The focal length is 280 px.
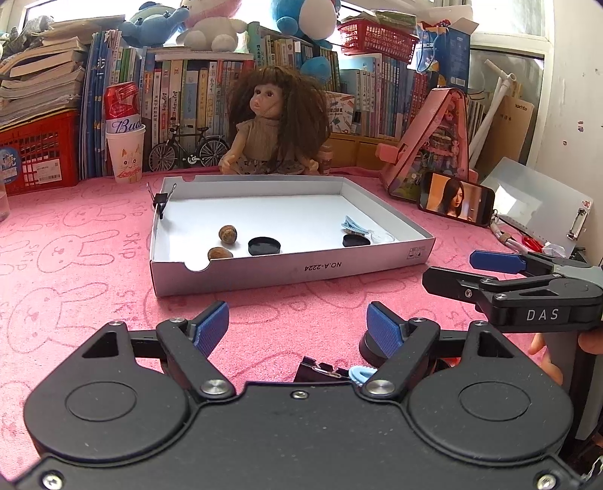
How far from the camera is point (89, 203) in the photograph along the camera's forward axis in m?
0.351

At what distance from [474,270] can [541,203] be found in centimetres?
43.3

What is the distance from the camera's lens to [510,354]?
65 millimetres

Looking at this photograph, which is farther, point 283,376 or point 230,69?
point 230,69

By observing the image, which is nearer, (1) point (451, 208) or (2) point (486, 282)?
(2) point (486, 282)

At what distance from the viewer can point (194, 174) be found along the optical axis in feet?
1.696

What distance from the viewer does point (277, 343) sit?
0.631 ft

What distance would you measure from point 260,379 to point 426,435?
14.0cm

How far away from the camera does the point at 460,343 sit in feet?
0.278

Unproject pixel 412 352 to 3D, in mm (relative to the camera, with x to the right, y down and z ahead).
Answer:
(34, 35, 75)

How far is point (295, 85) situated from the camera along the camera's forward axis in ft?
1.450

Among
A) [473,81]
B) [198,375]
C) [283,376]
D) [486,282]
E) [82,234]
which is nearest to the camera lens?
[198,375]

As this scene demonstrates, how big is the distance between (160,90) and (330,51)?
0.416 m

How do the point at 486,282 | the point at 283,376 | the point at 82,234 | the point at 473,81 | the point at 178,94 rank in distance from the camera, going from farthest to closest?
the point at 473,81
the point at 178,94
the point at 82,234
the point at 283,376
the point at 486,282

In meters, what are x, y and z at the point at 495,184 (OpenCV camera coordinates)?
(0.534, -0.147, 0.626)

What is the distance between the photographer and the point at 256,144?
1.647 feet

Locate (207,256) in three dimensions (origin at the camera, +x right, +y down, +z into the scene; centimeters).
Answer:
(-8.6, 1.7, 25.4)

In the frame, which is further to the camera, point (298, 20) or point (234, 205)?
point (298, 20)

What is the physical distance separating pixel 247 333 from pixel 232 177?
0.282 metres

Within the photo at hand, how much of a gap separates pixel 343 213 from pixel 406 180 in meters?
0.193

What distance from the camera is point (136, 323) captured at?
18.1 cm

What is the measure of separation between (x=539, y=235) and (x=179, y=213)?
71.8cm

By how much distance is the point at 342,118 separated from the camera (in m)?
0.623
